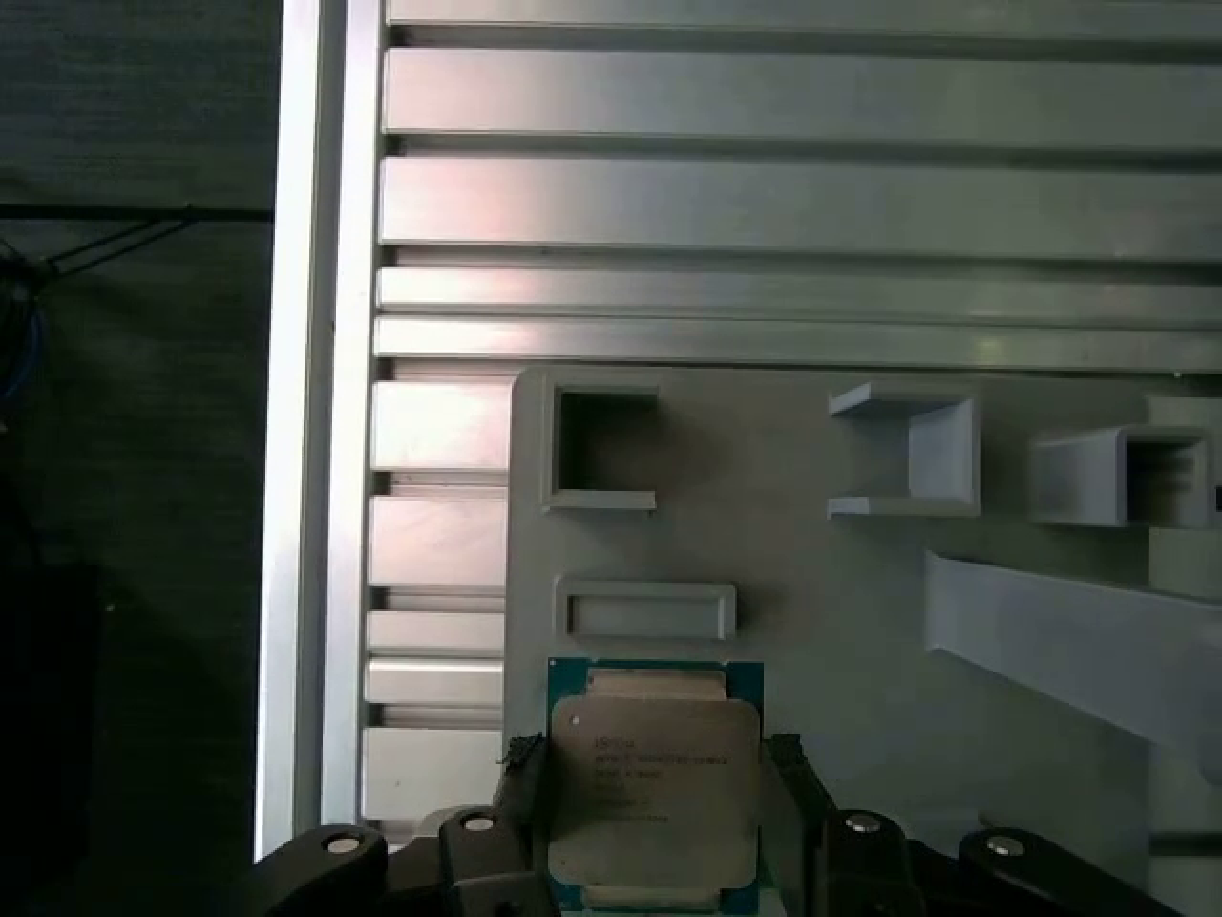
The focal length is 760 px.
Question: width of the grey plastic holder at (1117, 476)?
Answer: around 2.9 centimeters

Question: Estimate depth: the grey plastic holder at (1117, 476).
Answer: around 21.6 centimeters

